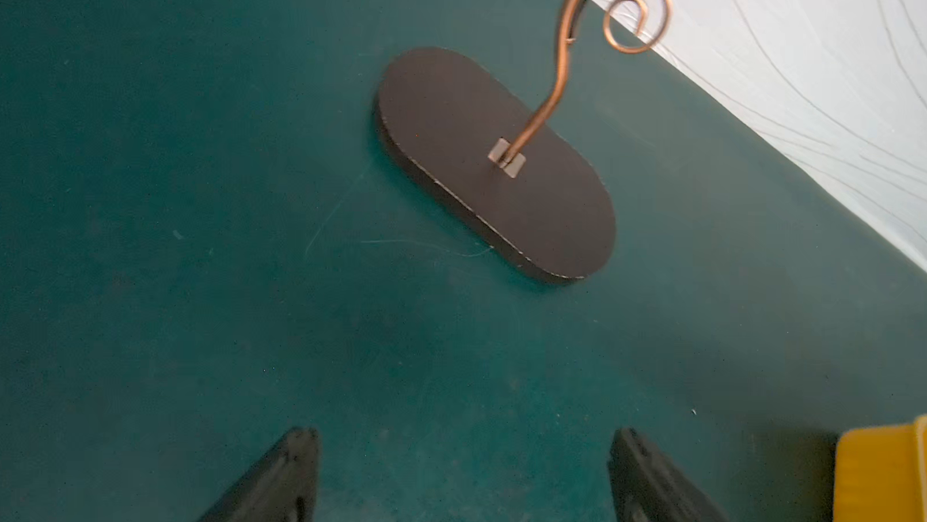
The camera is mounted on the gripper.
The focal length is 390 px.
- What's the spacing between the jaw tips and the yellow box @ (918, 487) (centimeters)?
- 39.6 centimeters
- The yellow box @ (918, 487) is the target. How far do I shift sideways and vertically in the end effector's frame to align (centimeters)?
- right by 32.8 centimeters and down by 19.1 centimeters
